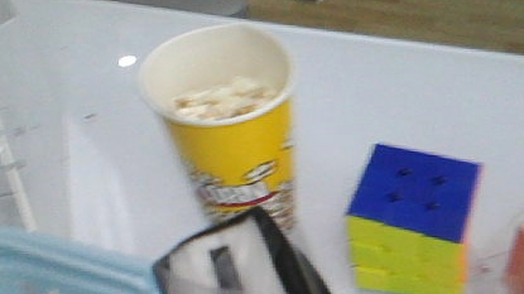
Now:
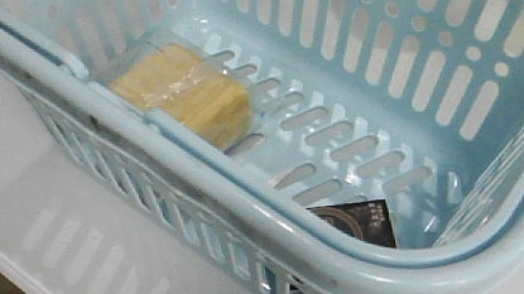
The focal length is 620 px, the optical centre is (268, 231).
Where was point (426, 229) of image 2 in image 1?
out of view
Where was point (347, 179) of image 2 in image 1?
out of view
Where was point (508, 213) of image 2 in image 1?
out of view
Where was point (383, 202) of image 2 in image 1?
out of view
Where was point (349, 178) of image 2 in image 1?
out of view
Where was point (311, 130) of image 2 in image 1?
out of view
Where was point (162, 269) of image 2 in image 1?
out of view
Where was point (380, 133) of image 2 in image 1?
out of view
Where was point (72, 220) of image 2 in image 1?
out of view
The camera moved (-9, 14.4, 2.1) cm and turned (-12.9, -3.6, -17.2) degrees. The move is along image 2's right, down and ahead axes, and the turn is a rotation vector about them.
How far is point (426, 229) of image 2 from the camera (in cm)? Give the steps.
In image 1: out of view, so can't triangulate
Depth by eye ≈ 41.3 cm
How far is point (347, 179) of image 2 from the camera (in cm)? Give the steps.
In image 1: out of view, so can't triangulate
Depth by eye ≈ 42.8 cm
